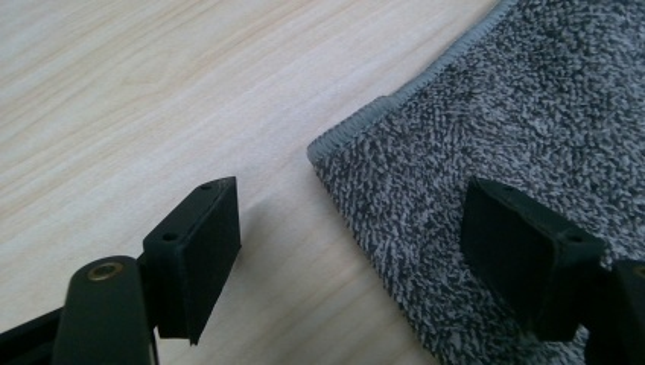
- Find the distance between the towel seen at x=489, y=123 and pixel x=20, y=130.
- 16.5 cm
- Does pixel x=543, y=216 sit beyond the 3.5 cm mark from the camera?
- yes
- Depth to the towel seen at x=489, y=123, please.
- 9.9 cm
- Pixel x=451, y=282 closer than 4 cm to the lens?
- no
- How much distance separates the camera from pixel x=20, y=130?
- 12.3 cm
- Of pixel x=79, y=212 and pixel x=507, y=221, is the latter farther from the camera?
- no
